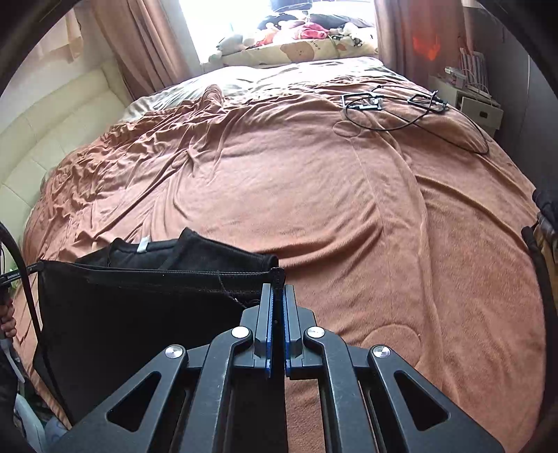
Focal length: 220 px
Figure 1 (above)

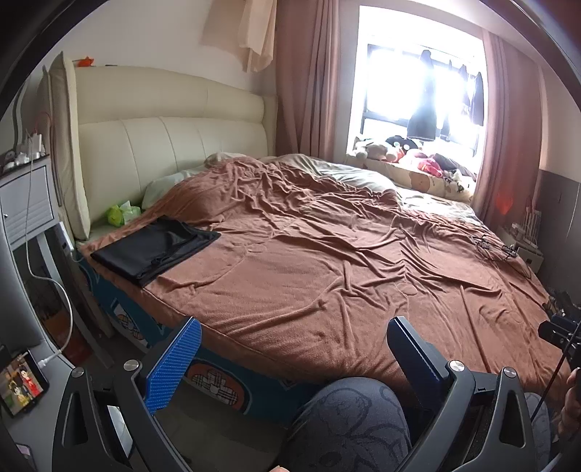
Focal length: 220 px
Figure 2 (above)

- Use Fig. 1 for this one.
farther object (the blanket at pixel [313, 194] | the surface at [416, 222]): blanket at pixel [313, 194]
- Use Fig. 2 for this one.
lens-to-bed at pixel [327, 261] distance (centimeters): 54
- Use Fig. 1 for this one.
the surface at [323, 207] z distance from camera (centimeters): 26
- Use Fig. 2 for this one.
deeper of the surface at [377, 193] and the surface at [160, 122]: surface at [377, 193]
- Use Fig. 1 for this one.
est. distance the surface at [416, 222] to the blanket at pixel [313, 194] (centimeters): 14
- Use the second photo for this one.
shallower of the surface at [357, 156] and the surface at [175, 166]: surface at [175, 166]
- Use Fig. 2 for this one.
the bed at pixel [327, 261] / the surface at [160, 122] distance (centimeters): 91
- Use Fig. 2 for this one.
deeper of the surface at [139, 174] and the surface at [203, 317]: surface at [139, 174]
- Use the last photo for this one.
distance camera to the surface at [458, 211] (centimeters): 117
